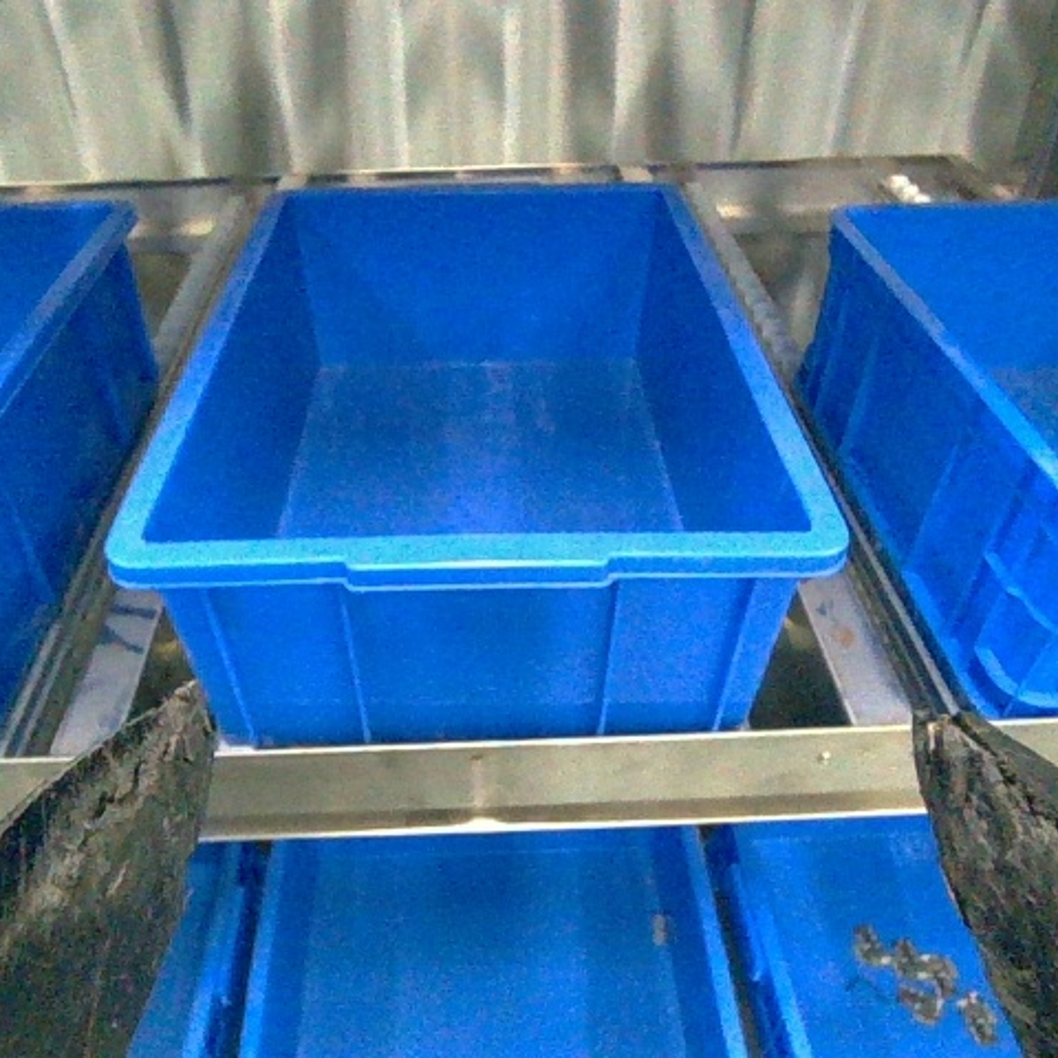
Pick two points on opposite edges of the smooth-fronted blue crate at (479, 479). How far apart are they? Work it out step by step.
Actual size: about 35.4 cm
Edges: (142, 469), (810, 458)
Size in the image = sqrt((810 - 142)^2 + (469 - 458)^2) = 668 px
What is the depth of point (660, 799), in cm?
48.1
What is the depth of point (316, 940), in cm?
82.0
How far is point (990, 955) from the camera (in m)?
0.09
